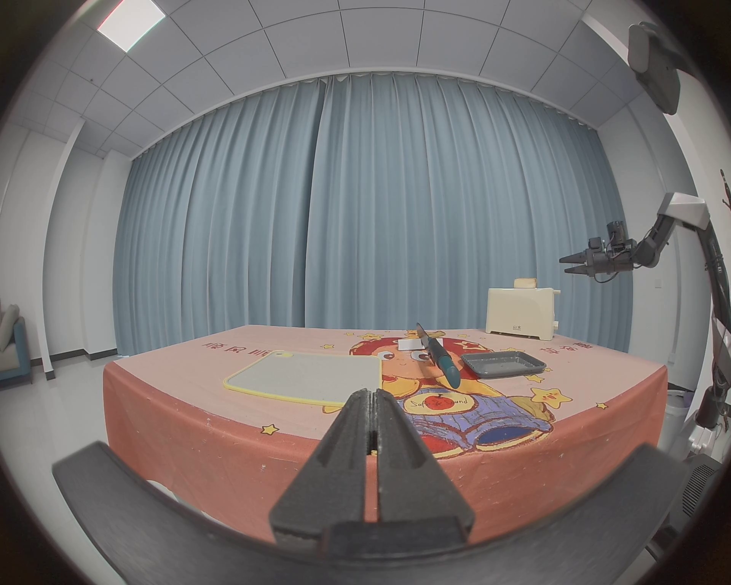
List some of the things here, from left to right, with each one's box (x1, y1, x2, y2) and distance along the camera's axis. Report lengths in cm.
1. white card: [398, 338, 444, 351]; 50.6 cm
2. knife with teal handle: [417, 323, 461, 389]; 28.3 cm
3. black rectangular tray: [461, 351, 546, 379]; 32.7 cm
4. cream toaster: [485, 278, 560, 341]; 51.6 cm

